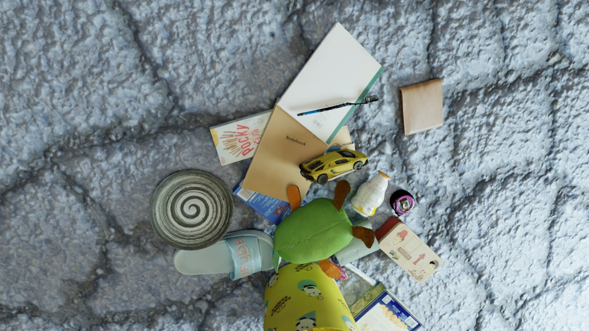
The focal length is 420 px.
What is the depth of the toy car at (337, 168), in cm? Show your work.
Endpoints: (304, 177), (363, 153)
Physical size ≈ 13.6 cm
Size in pixels = √((363 − 304)² + (177 − 153)²) = 64 px
Distance = focal length × physical size ÷ size in pixels = 420 × 13.6 ÷ 64 = 89.2 cm
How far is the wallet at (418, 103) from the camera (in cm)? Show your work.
Endpoints: (420, 82), (420, 131)
Physical size ≈ 11.3 cm
Size in pixels = 131 − 82 = 49 px
Distance = focal length × physical size ÷ size in pixels = 420 × 11.3 ÷ 49 = 96.9 cm
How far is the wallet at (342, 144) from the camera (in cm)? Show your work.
Endpoints: (342, 126), (343, 176)
Physical size ≈ 11.2 cm
Size in pixels = √((343 − 342)² + (176 − 126)²) = 50 px
Distance = focal length × physical size ÷ size in pixels = 420 × 11.2 ÷ 50 = 94.1 cm
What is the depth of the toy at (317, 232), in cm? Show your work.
Endpoints: (273, 236), (374, 236)
Physical size ≈ 21.8 cm
Size in pixels = 374 − 273 = 101 px
Distance = focal length × physical size ÷ size in pixels = 420 × 21.8 ÷ 101 = 90.7 cm
